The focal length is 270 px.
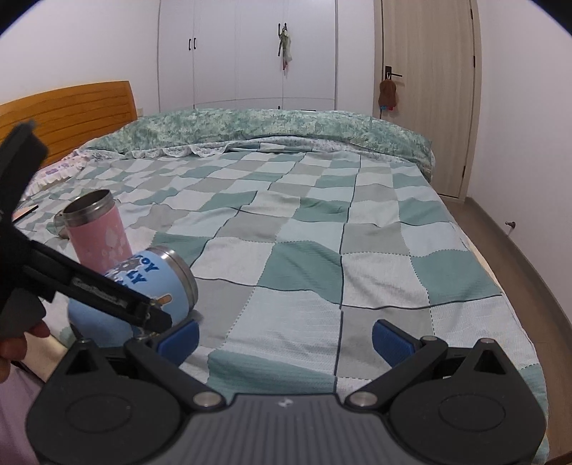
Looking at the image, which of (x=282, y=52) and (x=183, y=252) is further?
(x=282, y=52)

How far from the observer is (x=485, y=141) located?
1556mm

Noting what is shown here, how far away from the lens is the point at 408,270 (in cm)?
31.1

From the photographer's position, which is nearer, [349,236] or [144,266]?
[144,266]

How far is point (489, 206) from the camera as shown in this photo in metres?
1.583

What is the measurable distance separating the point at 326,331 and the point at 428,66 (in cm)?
229.0

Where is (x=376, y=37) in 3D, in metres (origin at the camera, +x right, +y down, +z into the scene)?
(0.689, -1.726, 1.466)

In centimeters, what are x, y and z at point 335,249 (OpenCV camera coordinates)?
(6.5, -1.1, 36.3)

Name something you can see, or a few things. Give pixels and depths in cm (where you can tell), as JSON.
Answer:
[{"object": "door", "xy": [429, 89], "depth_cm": 159.5}, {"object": "wooden headboard", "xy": [72, 111]}, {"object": "checked blanket", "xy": [304, 258], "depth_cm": 34.5}, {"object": "wardrobe", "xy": [247, 54], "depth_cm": 174.9}]

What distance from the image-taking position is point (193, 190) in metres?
0.600

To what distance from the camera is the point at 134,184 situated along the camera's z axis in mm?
689

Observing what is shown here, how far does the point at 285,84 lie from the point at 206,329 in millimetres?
2192

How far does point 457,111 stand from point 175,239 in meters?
2.308

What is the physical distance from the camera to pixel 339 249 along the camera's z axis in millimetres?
361

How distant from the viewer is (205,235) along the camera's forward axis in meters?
0.406

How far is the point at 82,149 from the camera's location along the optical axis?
1.074 meters

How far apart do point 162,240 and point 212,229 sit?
0.085 m

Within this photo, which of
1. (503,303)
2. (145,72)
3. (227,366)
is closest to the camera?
(227,366)
